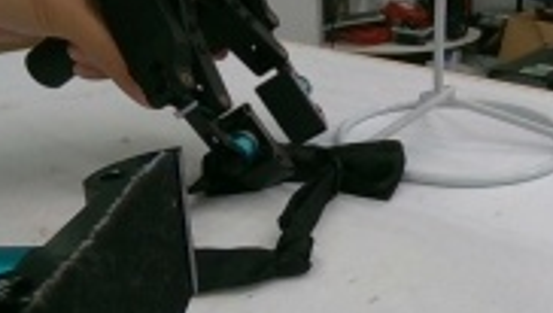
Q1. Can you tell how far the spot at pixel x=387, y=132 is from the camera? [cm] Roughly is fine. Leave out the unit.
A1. 37

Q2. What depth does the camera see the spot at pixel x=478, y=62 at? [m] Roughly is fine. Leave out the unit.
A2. 2.97

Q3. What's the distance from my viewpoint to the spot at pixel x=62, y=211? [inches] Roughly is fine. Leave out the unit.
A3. 13

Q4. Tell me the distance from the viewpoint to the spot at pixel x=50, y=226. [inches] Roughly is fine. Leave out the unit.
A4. 12

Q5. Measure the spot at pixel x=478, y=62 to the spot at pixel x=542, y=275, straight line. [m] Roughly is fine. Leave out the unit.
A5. 2.90

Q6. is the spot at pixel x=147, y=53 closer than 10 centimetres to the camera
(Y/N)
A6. N

